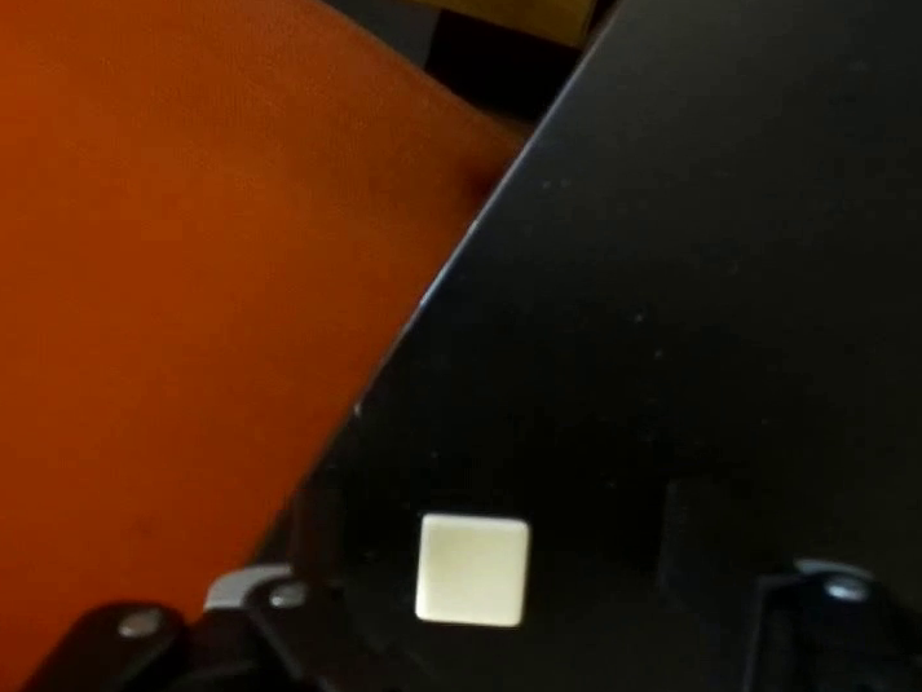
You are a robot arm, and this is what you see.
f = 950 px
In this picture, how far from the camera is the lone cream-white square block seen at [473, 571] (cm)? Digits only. 17.4
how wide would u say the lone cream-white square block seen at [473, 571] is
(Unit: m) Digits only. 0.020
